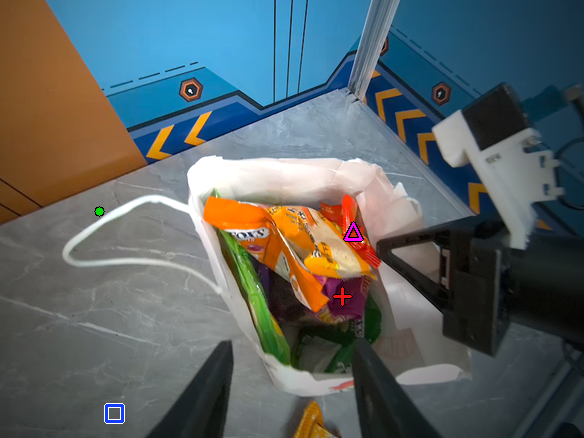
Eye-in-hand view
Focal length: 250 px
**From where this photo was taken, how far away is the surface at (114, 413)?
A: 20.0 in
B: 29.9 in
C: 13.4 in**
C: 13.4 in

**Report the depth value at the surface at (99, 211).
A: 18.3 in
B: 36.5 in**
A: 18.3 in

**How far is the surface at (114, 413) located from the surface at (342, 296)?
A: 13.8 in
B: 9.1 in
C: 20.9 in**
A: 13.8 in

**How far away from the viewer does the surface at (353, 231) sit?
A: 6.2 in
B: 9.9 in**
B: 9.9 in

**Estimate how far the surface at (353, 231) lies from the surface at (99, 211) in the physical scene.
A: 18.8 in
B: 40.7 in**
A: 18.8 in

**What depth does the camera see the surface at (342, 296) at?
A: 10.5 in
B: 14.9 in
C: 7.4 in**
A: 10.5 in

